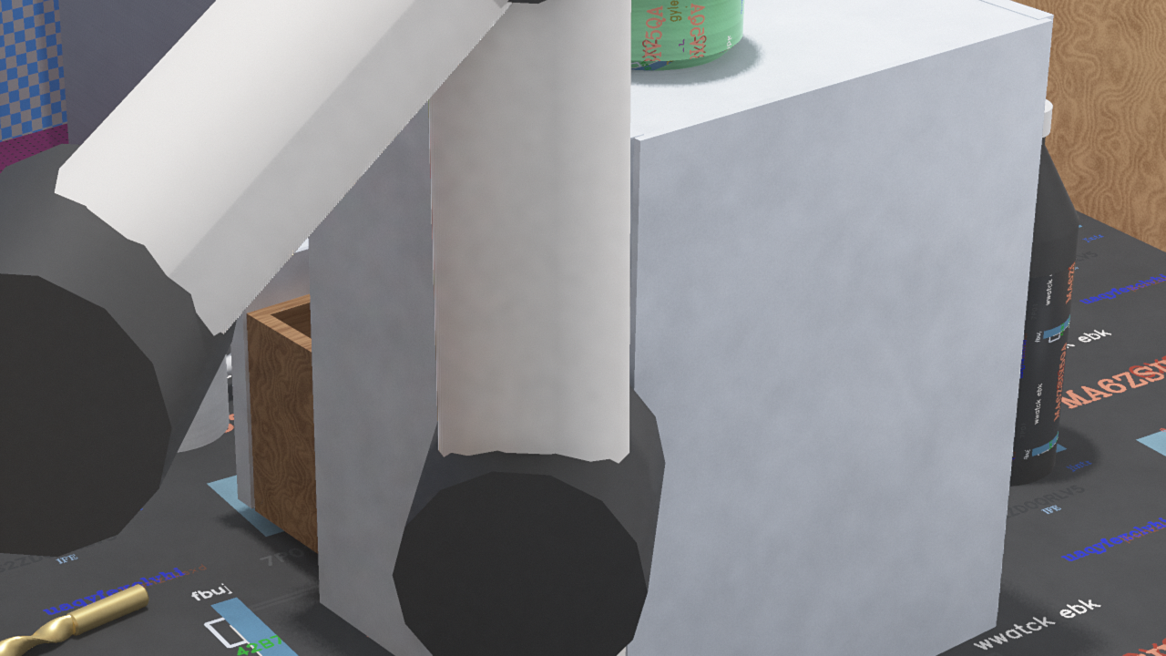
range to the spot at (893,360) (m): 1.112
range to the spot at (271,347) (m): 1.245
range to the spot at (1086,224) (m): 1.667
range to the spot at (653,653) (m): 1.075
range to the spot at (756,87) (m): 1.025
